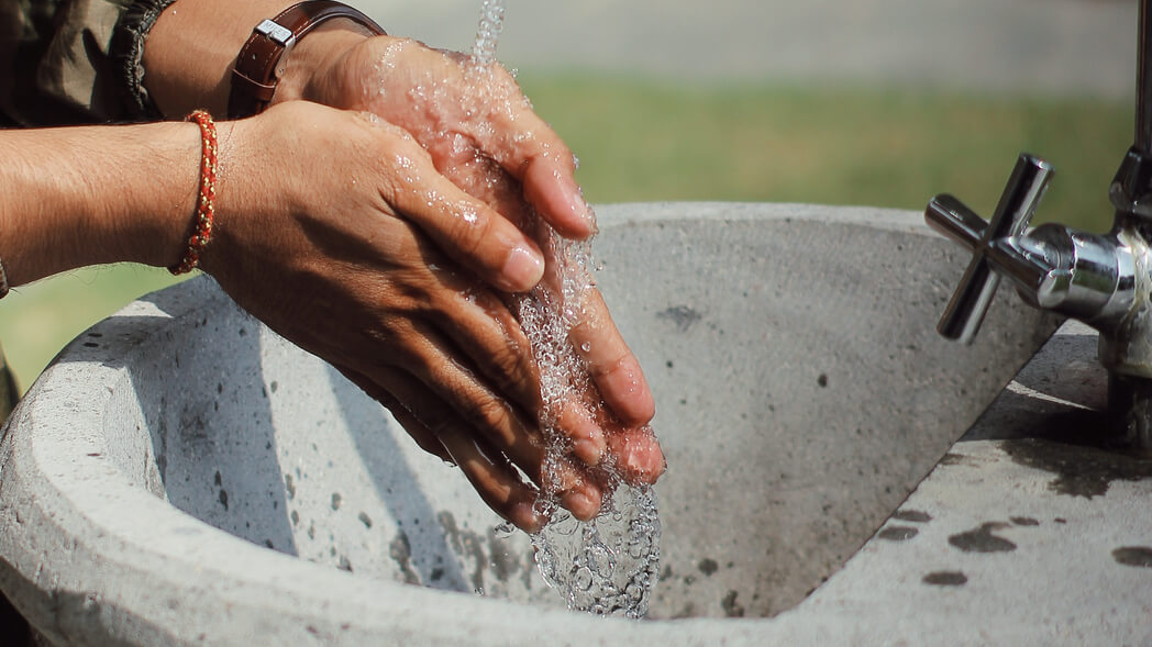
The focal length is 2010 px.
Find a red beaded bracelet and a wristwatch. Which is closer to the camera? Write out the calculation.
Red beaded bracelet: at (203, 194), depth ~ 75.6 cm
Wristwatch: at (277, 47), depth ~ 85.5 cm
Comparison: 75.6 < 85.5
Closer to the camera: red beaded bracelet
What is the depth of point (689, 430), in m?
0.970
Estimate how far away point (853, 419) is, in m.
0.945
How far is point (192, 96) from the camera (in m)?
0.883
